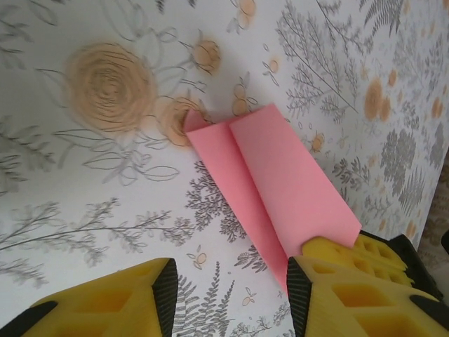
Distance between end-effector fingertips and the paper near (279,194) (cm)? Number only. 8.2
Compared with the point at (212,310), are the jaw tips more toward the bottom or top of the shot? top
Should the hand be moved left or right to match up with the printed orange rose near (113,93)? left
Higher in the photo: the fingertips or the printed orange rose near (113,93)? the printed orange rose near (113,93)
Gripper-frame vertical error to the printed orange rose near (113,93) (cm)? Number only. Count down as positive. -4.9
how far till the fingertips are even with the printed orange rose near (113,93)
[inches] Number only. 2.3
